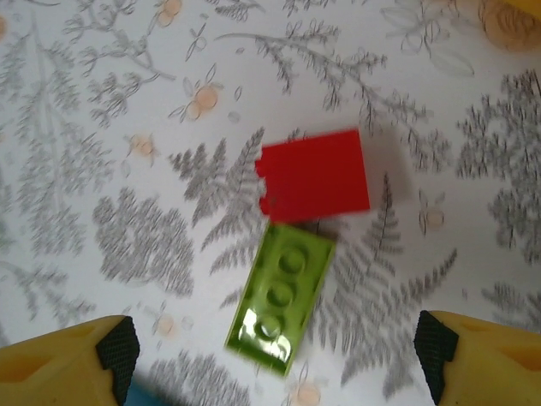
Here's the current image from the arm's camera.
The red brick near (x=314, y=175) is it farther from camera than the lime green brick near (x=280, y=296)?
No.
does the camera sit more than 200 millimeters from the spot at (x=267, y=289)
No.
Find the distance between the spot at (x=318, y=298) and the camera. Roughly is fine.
I'd estimate 16 centimeters.
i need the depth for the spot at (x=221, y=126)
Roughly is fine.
Approximately 17 centimeters.
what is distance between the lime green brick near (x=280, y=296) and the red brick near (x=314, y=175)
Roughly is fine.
Straight line: 6 centimeters.
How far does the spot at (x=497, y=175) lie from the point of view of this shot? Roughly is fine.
14 centimeters or so.
